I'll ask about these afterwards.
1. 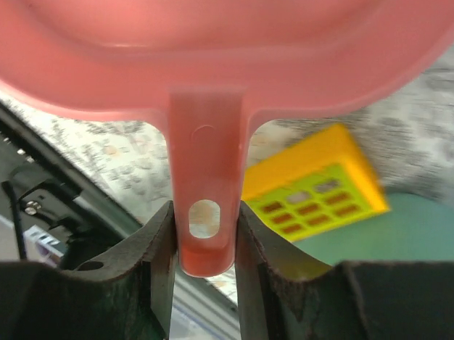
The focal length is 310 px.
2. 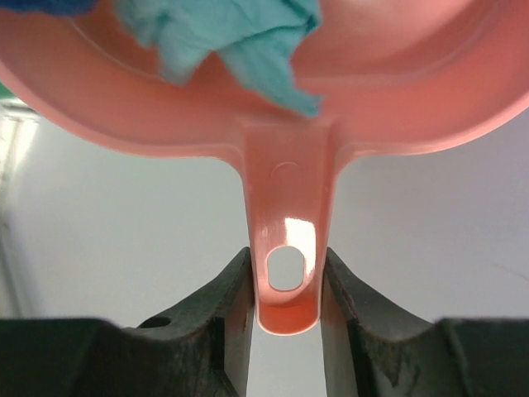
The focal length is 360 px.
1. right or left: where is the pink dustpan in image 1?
Left
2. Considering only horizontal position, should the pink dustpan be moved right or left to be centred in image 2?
Left
